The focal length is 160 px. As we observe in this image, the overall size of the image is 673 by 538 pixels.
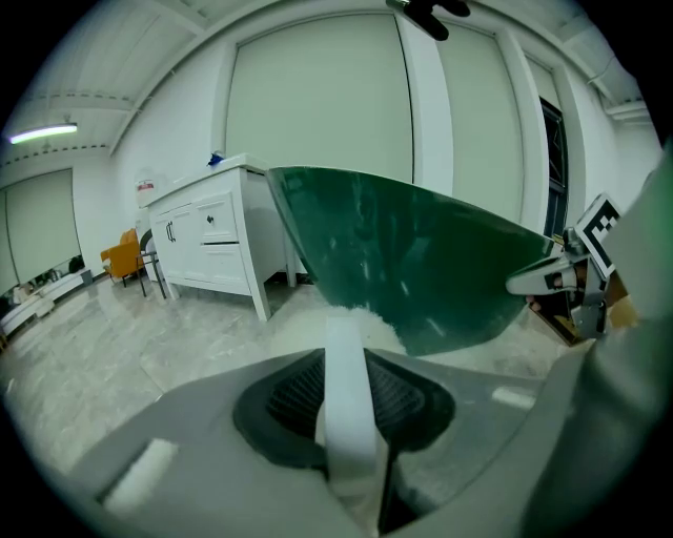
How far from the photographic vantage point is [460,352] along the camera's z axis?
0.521m

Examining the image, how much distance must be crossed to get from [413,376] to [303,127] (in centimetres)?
138.4

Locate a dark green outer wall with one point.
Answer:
[421, 263]

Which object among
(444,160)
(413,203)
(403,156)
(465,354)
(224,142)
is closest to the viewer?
(413,203)

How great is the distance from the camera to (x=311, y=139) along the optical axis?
91.3cm

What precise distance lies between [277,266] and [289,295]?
21.6 centimetres

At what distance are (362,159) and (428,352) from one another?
1149 millimetres

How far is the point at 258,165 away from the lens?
567 millimetres

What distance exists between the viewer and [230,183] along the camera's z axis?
522 millimetres

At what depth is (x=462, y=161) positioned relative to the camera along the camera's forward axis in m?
0.797

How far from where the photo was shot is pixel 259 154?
3.277 feet

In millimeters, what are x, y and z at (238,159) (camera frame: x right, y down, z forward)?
(-393, -437, 479)

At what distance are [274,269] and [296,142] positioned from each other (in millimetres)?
920

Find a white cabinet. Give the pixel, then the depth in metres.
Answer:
(209, 236), 0.634 metres

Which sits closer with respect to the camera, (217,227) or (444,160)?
(217,227)

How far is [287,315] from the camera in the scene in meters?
0.817

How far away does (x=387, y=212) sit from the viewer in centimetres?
29.3

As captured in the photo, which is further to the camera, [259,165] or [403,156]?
[403,156]

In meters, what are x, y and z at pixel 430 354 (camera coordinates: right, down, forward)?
(0.358, 0.328, 0.535)
